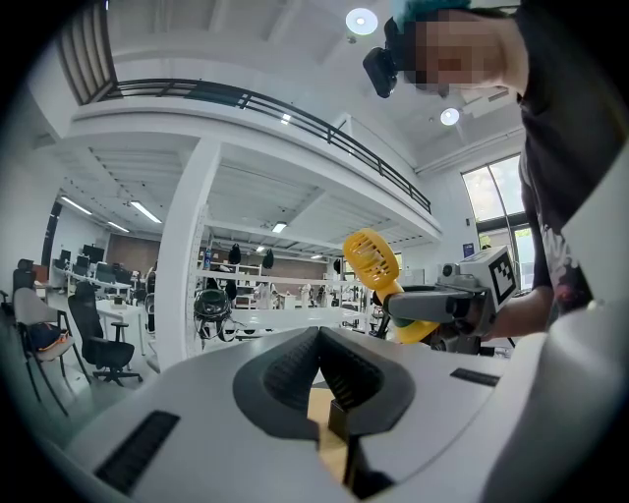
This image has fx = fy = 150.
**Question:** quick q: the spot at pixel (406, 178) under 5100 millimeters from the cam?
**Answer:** yes

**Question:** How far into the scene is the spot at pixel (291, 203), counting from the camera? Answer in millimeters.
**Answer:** ~2713 millimeters

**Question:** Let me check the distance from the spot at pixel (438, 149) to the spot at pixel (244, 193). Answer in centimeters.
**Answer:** ~565.5 centimeters

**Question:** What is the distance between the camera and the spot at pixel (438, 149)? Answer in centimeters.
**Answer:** ~332.7 centimeters

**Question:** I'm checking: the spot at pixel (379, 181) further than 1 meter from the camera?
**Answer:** yes

